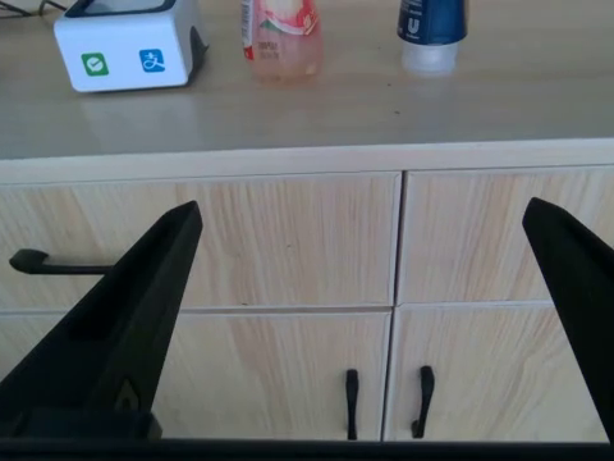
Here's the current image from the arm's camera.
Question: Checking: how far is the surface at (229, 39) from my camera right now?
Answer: 45.2 cm

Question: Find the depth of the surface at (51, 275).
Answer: 33.5 cm

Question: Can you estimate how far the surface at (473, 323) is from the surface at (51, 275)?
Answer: 34.4 cm

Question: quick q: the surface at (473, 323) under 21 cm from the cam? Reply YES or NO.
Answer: NO

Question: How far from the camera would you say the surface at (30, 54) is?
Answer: 46.9 cm

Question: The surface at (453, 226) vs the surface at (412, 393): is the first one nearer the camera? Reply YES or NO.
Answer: YES

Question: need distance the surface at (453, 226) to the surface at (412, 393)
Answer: 23.1 cm

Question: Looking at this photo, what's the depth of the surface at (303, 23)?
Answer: 31.9 cm

